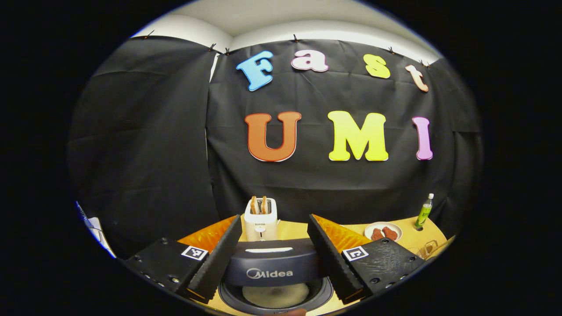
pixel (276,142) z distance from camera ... 75.6cm
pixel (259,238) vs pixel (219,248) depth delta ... 35.5cm
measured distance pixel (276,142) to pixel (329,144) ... 28.2cm
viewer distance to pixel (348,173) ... 67.5cm
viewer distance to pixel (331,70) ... 64.0cm
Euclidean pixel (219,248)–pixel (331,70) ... 95.3cm
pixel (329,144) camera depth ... 69.6cm
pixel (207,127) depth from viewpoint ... 76.9cm
